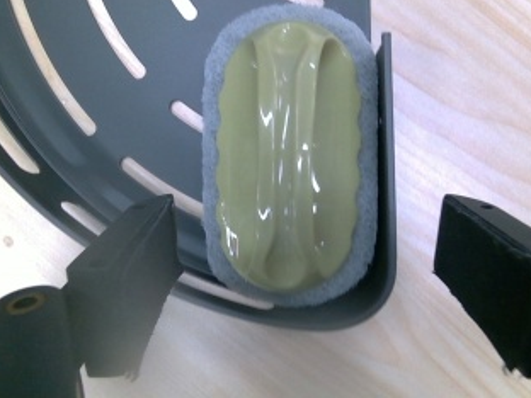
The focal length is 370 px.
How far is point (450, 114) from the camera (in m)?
0.187
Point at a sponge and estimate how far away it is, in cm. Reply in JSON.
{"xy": [290, 99], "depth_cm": 15.0}
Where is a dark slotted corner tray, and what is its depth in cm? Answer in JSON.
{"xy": [79, 179], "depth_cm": 19.8}
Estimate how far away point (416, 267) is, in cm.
19.2
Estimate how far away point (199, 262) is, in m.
0.195
